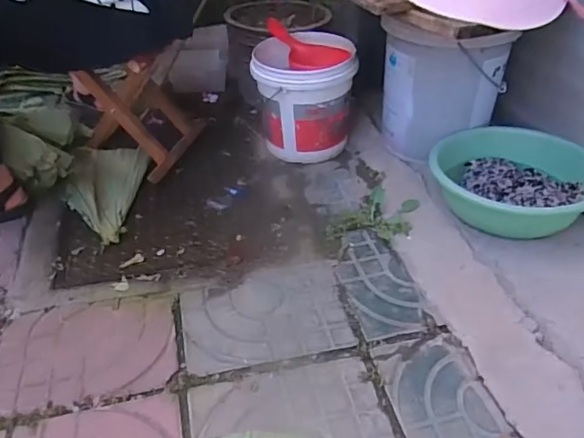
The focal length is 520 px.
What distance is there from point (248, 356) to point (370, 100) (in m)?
0.837

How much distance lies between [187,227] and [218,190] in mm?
146

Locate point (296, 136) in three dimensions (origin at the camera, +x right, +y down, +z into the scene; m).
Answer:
(0.011, -0.198, 1.246)

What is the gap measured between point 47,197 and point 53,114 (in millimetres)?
205

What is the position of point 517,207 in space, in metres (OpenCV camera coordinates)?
(0.446, -0.023, 1.022)

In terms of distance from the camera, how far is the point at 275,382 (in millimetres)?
817

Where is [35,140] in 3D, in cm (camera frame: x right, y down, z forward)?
(-54.1, -16.6, 109.2)

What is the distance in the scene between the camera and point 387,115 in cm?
125.3

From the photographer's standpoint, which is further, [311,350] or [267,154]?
[267,154]

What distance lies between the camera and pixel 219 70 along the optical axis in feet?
4.929

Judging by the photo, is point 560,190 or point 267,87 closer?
point 560,190

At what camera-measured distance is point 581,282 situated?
942 mm

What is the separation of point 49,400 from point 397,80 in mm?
932

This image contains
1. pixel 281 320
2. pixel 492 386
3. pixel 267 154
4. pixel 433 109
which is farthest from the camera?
pixel 267 154

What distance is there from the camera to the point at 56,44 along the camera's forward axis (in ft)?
3.291

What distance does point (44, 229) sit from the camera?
1.119m

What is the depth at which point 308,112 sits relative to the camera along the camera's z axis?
4.001 feet

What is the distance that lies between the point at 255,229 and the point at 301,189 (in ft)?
0.557

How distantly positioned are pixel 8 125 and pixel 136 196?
0.975 feet

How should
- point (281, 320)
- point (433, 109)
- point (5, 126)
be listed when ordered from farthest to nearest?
1. point (433, 109)
2. point (5, 126)
3. point (281, 320)

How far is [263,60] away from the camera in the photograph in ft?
4.182

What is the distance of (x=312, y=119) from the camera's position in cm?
122.3

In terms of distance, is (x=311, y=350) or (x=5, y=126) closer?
(x=311, y=350)
